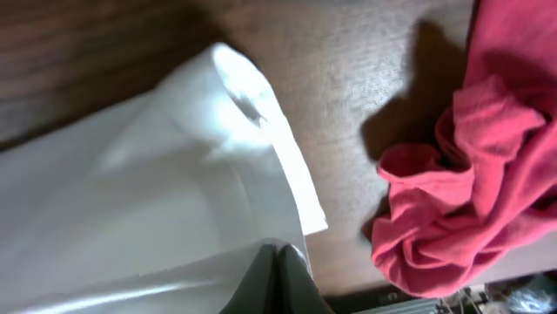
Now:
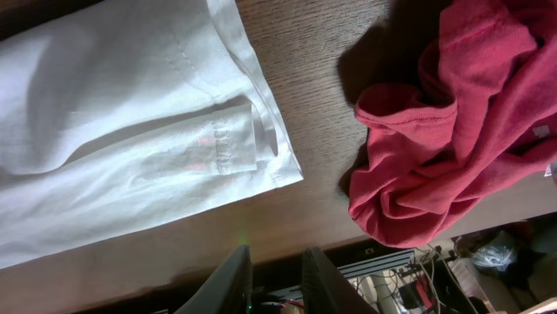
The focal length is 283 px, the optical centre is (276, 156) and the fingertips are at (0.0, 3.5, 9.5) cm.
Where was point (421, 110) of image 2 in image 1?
[440, 173]
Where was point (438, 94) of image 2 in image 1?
[455, 157]
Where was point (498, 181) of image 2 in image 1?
[522, 235]
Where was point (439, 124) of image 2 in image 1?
[457, 185]
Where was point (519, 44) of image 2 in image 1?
[527, 122]
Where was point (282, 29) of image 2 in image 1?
[312, 102]
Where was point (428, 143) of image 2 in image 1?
[448, 199]
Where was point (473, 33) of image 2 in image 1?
[484, 113]
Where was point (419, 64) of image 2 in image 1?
[436, 128]
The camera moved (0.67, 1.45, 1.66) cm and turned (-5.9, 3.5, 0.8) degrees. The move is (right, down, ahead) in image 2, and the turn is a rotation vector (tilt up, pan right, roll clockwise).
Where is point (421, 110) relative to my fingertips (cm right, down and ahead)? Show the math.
Match in image 1: (440, 173)
Lens distortion: small
With the camera's turn undone = (440, 173) rotated by (5.9, -3.5, -0.8) degrees = (418, 142)
Shift in y = 142 - 110 = 32 px
Pixels from centre = 142 - 156 = -14 px
Depth = (focal length * move down - pixels from centre * move ahead) / shift = (283 * 1.45 - (-14) * 1.66) / 32 = (410.35 - (-23.24)) / 32 = 433.59 / 32 = 13.5 cm
Right of the camera = (x - centre x) * depth / focal length = (421 - 276) * 13.5 / 283 = 6.9 cm
Down from the camera = (y - centre y) * depth / focal length = (110 - 156) * 13.5 / 283 = -2.2 cm
From the fingertips = (right, down, depth) - fingertips = (6.9, -2.2, 13.5) - (0.0, 3.5, 9.5) = (6.9, -5.7, 4.0) cm
Between the fingers? no
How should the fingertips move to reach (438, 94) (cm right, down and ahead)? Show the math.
Match in image 1: (455, 157)
Lens distortion: small
With the camera's turn undone = (455, 157) rotated by (5.9, -3.5, -0.8) degrees = (432, 126)
Shift in y = 126 - 94 = 32 px
Pixels from centre = 126 - 156 = -30 px
Depth = (focal length * move down - pixels from centre * move ahead) / shift = (283 * 1.45 - (-30) * 1.66) / 32 = (410.35 - (-49.8)) / 32 = 460.15 / 32 = 14.4 cm
Right of the camera = (x - centre x) * depth / focal length = (438 - 276) * 14.4 / 283 = 8.2 cm
Down from the camera = (y - centre y) * depth / focal length = (94 - 156) * 14.4 / 283 = -3.2 cm
From the fingertips = (right, down, depth) - fingertips = (8.2, -3.2, 14.4) - (0.0, 3.5, 9.5) = (8.2, -6.7, 4.9) cm
Between the fingers? no
